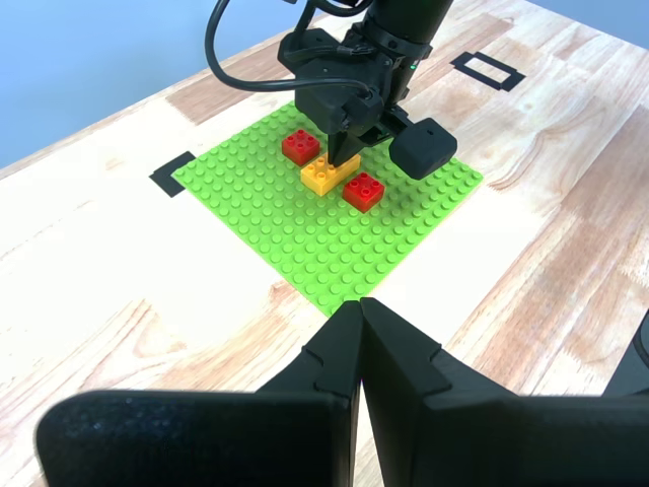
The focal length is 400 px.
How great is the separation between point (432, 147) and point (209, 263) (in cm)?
22.8

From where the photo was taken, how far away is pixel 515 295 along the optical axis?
1.225ft

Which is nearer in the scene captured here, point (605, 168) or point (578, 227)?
point (578, 227)

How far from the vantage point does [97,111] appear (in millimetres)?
981

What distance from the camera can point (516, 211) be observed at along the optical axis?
17.08 inches

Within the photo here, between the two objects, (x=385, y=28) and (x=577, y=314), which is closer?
(x=385, y=28)

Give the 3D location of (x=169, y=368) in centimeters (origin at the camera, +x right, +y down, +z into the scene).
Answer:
(-12.3, 10.3, 32.3)

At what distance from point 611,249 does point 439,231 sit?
0.180 metres

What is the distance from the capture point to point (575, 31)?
26.40 inches

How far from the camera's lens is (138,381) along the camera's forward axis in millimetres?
316

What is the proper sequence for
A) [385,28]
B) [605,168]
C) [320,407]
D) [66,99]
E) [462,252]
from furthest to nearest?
[66,99] > [605,168] > [462,252] > [385,28] > [320,407]

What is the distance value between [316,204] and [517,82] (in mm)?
381

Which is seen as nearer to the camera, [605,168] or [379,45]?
[379,45]

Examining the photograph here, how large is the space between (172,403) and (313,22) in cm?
72.5

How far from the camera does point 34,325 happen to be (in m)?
0.340

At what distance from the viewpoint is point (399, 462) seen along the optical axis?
69 millimetres

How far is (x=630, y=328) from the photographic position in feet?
1.176

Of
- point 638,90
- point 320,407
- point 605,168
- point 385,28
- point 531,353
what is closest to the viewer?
point 320,407

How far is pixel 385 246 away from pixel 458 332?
4.17 inches

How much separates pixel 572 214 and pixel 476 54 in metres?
0.324

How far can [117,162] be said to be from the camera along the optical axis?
1.491 feet

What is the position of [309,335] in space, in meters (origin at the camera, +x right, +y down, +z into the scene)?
(-0.010, 0.080, 0.344)

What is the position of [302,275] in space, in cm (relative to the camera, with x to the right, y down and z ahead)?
(-1.8, 3.1, 37.6)
